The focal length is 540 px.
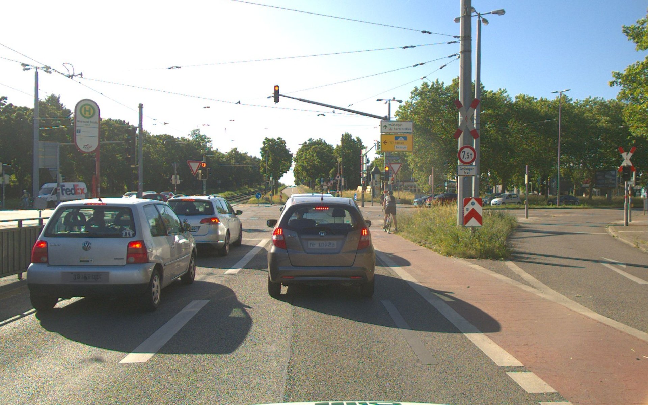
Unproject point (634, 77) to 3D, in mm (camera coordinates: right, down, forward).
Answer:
(13276, -5070, 23724)

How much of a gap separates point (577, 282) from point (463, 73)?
887cm

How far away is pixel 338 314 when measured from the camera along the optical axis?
7262 millimetres

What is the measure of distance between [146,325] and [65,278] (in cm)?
125

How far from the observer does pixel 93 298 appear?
25.7 feet

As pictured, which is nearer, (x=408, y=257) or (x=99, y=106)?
(x=99, y=106)

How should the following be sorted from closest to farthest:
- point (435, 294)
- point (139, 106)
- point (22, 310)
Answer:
point (22, 310), point (435, 294), point (139, 106)

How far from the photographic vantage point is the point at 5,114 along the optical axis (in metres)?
75.6

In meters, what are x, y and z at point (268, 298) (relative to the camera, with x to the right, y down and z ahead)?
(-0.92, 1.44, 8.27)

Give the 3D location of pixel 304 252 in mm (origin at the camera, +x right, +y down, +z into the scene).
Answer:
(-368, 742, 7998)

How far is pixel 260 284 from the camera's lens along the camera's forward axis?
9480 millimetres

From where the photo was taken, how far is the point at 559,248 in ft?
56.2

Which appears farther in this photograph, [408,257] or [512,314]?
[408,257]

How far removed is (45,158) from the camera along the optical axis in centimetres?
5301

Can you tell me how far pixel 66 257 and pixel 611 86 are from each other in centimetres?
2489

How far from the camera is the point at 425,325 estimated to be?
667cm

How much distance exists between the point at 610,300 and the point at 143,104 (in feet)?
44.0

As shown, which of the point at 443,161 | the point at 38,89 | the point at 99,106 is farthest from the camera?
the point at 443,161

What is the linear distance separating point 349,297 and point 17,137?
66.8m

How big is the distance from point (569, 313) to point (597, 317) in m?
0.35

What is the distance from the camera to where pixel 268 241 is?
18.0 m

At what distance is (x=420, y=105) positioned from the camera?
79.6 m
